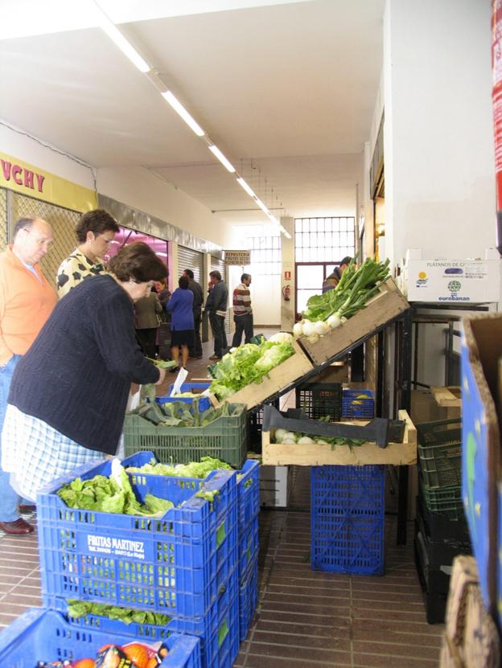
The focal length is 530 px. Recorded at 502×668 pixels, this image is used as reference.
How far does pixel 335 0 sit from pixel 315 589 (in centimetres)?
449

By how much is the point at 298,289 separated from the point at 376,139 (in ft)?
53.4

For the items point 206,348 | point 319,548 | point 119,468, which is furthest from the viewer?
point 206,348

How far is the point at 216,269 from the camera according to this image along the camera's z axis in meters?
18.4

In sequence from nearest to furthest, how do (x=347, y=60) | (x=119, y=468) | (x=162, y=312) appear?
(x=119, y=468) → (x=347, y=60) → (x=162, y=312)

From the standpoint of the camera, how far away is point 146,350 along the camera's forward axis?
9.88 meters

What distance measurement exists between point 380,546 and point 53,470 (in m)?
1.78

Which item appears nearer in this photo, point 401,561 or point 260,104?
point 401,561

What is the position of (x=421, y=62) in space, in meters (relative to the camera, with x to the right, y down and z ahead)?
(1.27, -2.03, 3.96)

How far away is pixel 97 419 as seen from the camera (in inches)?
97.9

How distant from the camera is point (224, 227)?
20.2 meters

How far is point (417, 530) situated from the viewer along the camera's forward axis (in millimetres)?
2994

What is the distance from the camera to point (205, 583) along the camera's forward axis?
1638mm

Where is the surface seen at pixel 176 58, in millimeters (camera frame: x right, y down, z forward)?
(-784, -2908, 5594)

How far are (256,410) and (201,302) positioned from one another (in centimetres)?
927

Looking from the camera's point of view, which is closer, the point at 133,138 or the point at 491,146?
the point at 491,146

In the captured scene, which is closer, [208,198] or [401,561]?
[401,561]

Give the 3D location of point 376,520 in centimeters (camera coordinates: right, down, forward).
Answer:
(69, 103, 293)

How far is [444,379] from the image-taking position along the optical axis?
14.8 feet

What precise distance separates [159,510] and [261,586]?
119 cm

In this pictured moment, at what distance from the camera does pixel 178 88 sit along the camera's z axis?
6.46 meters

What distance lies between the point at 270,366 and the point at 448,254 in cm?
167

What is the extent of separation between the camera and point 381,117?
534cm
